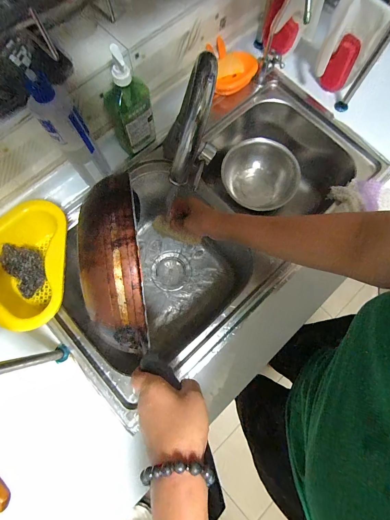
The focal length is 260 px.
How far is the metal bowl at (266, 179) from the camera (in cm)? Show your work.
Opposite edges: (220, 174), (301, 174)
True size ≈ 22.9 cm
Apparent size = 301 - 220 = 81 px
Distance = focal length × true size / apparent size = 260 × 22.9 / 81 = 73.5 cm
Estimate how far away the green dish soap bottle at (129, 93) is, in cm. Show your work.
Opposite edges: (110, 45), (150, 144)
True size ≈ 20.3 cm
Apparent size = √((150 - 110)² + (144 - 45)²) = 107 px
Distance = focal length × true size / apparent size = 260 × 20.3 / 107 = 49.3 cm
